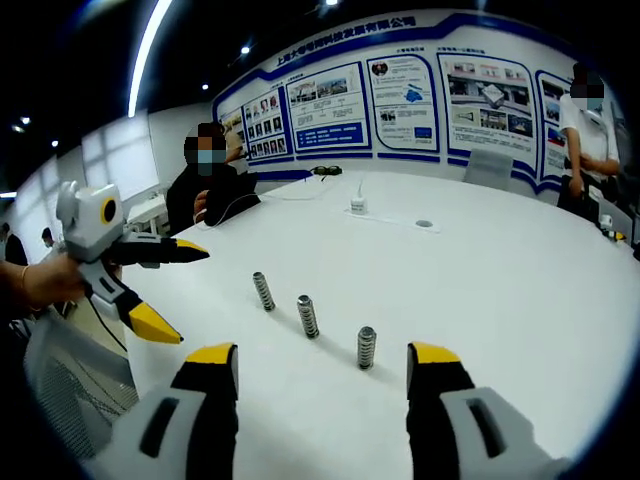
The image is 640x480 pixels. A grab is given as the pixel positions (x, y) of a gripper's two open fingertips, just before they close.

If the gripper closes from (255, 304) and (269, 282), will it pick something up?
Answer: Yes

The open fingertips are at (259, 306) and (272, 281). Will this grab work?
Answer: Yes

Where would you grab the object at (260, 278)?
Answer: [[254, 299], [274, 287]]

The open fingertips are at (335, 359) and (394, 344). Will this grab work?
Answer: Yes

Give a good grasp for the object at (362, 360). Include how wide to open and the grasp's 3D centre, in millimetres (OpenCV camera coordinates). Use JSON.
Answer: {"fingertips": [[339, 350], [391, 347]], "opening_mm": 49, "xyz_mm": [39, 94, 175]}

